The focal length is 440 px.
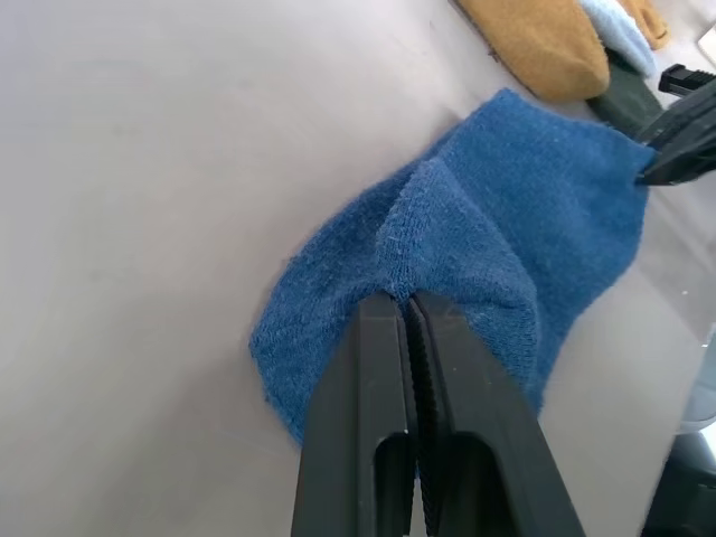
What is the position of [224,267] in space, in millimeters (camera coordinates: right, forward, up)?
(-35, 114, 2)

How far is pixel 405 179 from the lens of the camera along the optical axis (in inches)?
5.85

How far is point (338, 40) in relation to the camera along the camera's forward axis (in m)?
0.176

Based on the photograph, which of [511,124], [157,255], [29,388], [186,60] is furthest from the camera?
[511,124]

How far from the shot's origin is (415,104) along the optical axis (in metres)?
0.181

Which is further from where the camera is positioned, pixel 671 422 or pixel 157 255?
pixel 671 422

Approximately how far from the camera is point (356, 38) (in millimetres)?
182

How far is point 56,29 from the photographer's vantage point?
0.403 feet

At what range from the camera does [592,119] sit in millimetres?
251

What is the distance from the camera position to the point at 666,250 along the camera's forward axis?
0.738ft

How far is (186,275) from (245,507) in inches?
2.19

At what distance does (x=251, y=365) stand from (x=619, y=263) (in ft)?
0.498

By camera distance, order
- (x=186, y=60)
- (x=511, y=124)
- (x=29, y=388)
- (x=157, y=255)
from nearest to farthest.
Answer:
(x=29, y=388)
(x=157, y=255)
(x=186, y=60)
(x=511, y=124)

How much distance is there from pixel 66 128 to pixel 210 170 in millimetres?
37

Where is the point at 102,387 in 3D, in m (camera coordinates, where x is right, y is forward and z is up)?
(-0.055, 0.092, -0.024)

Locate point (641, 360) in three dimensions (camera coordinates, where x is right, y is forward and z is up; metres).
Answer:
(0.116, 0.177, -0.035)

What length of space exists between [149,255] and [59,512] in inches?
2.22

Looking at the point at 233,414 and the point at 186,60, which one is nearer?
the point at 233,414

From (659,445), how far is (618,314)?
2.06 inches

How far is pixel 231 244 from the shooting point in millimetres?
118

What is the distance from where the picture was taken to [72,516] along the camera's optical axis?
0.270ft

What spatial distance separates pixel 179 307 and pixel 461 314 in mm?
67
